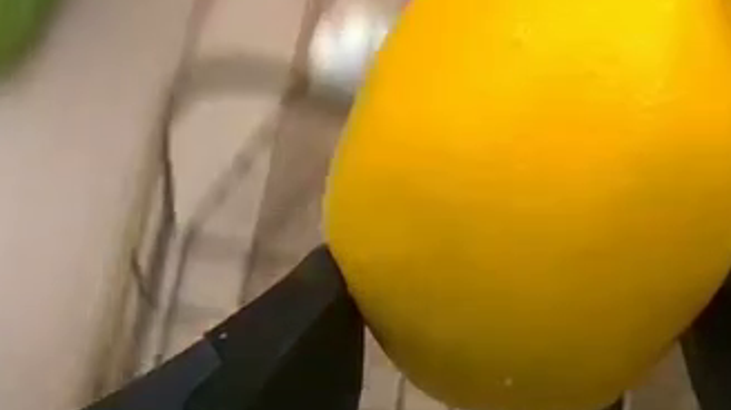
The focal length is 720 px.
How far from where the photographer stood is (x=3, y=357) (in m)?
0.27

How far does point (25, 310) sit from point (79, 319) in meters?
0.02

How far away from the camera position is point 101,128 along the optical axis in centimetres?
29.0

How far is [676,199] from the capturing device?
2.88 inches

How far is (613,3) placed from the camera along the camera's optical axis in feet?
0.23

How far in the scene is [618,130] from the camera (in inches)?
2.78

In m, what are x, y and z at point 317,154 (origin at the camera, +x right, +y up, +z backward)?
(-0.020, 0.023, -0.325)

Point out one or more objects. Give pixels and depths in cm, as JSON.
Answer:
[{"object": "yellow lemon", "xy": [553, 161], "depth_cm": 7.3}]

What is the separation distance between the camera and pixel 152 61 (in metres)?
0.30

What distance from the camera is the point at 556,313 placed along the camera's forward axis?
0.08 metres

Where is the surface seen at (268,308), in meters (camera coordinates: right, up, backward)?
(-0.011, -0.012, -0.085)

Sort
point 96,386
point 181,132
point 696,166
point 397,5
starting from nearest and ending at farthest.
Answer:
point 696,166, point 96,386, point 181,132, point 397,5

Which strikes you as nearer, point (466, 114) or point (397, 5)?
point (466, 114)

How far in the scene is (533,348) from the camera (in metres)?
0.08

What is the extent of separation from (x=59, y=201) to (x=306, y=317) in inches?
8.90
